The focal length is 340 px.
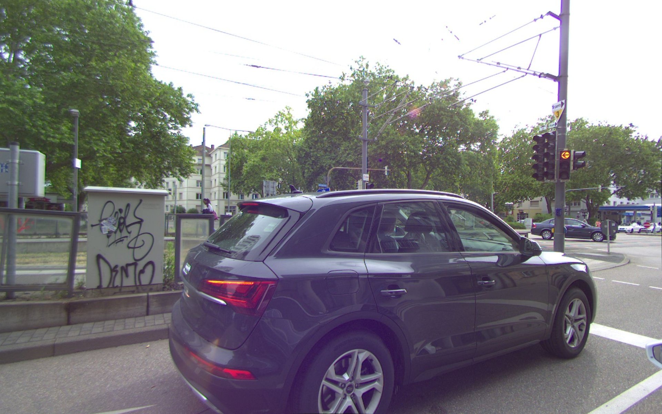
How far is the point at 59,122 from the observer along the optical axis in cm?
2260

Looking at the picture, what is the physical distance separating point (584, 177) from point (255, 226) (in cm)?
7764

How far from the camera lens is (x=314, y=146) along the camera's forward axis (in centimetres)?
4540

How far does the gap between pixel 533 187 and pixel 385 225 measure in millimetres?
86774

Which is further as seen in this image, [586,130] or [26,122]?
[586,130]

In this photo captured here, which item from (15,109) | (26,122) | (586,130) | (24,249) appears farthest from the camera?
(586,130)

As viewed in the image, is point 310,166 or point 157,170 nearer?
point 157,170

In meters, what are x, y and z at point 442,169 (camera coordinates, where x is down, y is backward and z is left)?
(-4.81, -42.94, -13.82)

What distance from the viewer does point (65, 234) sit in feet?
12.6

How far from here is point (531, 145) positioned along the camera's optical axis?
1027 cm

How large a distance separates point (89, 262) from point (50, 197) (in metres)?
60.2

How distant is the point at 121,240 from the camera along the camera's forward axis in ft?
13.4

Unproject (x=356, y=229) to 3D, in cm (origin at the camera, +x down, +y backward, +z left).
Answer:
(13, -240, -16)

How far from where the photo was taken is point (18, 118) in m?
20.9

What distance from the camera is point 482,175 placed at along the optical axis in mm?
42714

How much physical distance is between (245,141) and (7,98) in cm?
4986

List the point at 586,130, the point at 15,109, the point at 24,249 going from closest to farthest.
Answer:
1. the point at 24,249
2. the point at 15,109
3. the point at 586,130

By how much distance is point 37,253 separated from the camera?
387 inches

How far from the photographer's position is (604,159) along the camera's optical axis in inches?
2299

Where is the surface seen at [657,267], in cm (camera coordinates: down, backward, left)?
(156, -960, -916)

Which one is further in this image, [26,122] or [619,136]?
[619,136]

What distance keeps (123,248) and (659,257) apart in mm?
16330

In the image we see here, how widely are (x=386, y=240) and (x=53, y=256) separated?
9572 mm
